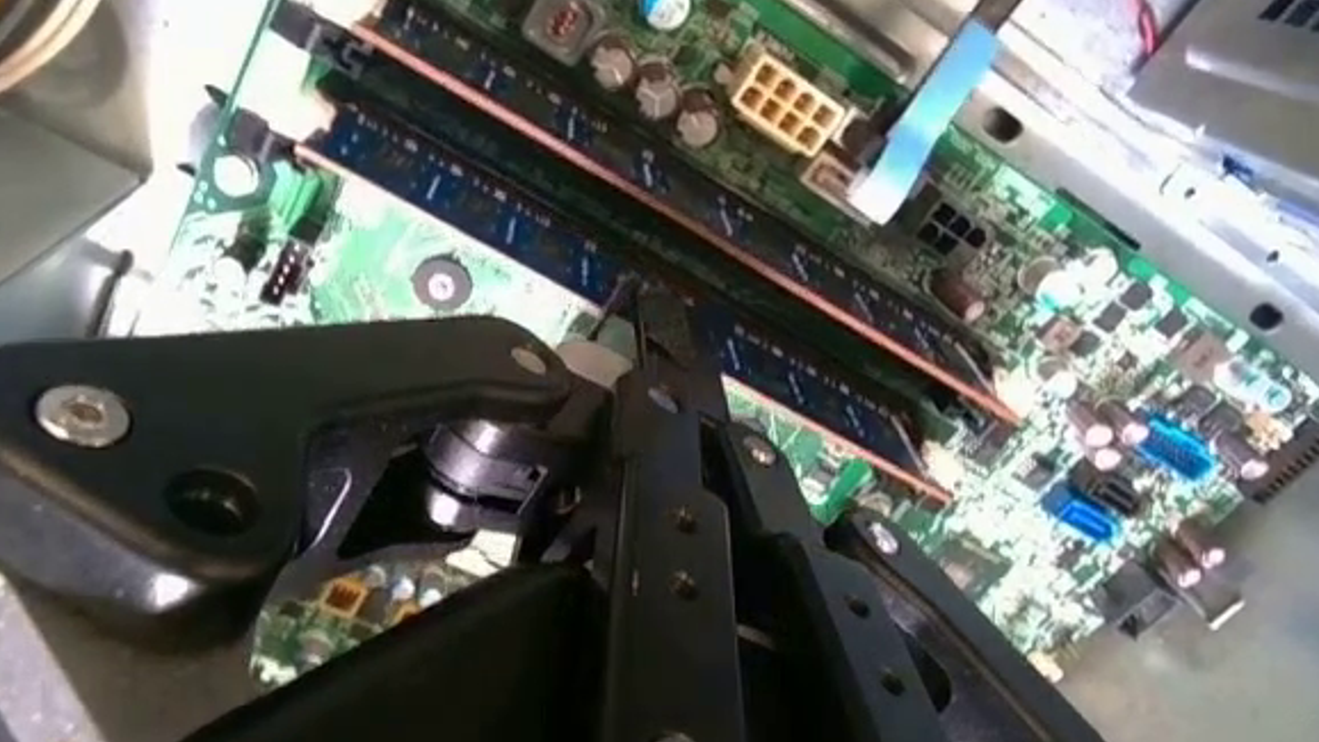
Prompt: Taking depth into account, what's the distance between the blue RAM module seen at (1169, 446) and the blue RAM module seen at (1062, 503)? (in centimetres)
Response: ~2.7 centimetres

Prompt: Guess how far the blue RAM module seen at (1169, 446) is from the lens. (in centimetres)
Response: About 20.7 centimetres from the camera.

